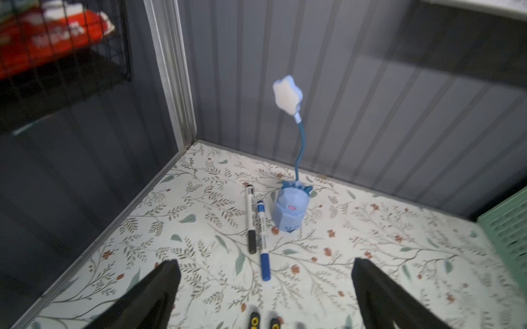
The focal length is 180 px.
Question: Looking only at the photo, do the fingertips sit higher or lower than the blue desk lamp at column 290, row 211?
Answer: lower

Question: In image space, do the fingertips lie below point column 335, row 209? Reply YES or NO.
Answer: YES

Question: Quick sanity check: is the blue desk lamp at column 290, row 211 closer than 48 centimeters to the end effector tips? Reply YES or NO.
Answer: YES

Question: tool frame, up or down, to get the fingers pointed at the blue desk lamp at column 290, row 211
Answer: down

